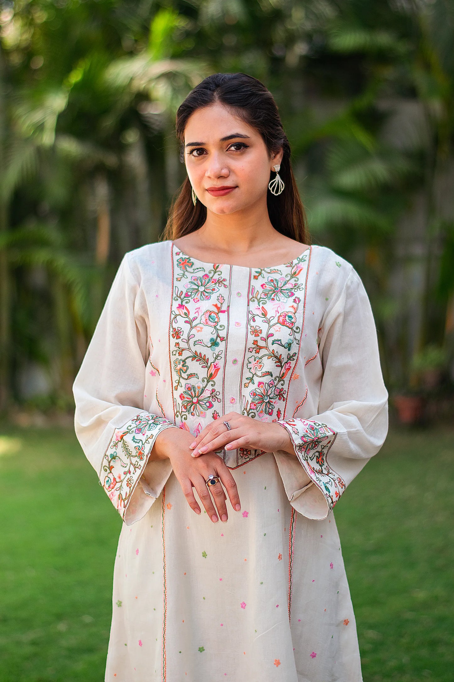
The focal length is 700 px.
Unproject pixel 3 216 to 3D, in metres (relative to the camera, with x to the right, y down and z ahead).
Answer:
(-1.90, -1.06, 5.92)

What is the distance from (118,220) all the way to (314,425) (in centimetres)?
490

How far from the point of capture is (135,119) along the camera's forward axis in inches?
211

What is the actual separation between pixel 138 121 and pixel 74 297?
1.50 m

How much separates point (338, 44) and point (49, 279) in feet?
10.4

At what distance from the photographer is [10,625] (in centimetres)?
259

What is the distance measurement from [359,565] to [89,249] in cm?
394

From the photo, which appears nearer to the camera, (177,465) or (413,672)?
(177,465)

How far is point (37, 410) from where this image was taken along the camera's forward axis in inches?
237

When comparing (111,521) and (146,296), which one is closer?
(146,296)

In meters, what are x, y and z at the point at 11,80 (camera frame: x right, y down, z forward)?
(-1.82, -2.20, 5.88)

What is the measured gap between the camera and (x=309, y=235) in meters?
1.59

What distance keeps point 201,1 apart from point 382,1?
57.8 inches

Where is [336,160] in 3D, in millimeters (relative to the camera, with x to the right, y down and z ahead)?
(809, -1330, 5156)

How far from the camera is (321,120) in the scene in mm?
5832

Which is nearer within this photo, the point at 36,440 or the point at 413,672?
the point at 413,672

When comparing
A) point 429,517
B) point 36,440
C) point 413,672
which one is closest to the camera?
point 413,672

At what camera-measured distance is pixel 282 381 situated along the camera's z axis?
4.43 ft

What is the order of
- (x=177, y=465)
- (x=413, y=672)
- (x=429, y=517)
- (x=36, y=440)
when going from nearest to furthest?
1. (x=177, y=465)
2. (x=413, y=672)
3. (x=429, y=517)
4. (x=36, y=440)

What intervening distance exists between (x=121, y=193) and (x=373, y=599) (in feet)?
13.6

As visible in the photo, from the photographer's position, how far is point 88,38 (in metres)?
5.47

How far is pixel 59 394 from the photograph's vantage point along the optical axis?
6191 mm

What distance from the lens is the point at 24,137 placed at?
17.7ft
